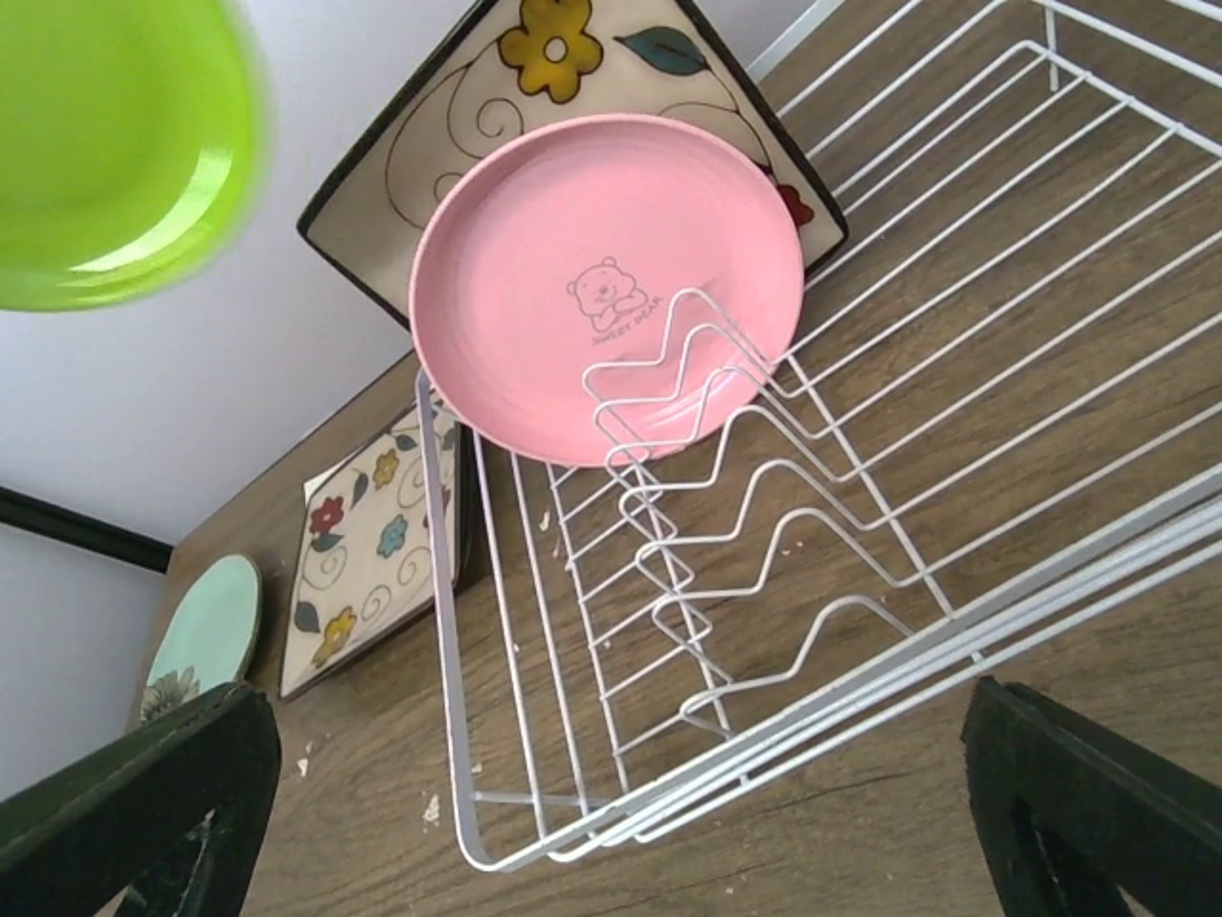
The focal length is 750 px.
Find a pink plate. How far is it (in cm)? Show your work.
Location: (558, 253)
Endpoints: (411, 320), (801, 257)
Apparent size = sqrt((801 - 411)^2 + (320 - 257)^2) = 395 px
True size ≈ 19.6 cm
Depth = focal length * true size / apparent size = 750 * 19.6 / 395 = 37.2 cm
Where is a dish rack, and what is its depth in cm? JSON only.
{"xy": [974, 463], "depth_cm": 33.7}
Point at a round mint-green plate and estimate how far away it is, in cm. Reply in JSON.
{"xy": [205, 648], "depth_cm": 75.3}
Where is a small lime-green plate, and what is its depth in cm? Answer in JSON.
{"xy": [128, 96], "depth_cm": 23.3}
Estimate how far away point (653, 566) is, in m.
0.429
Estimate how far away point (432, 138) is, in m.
0.354
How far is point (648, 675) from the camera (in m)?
0.401
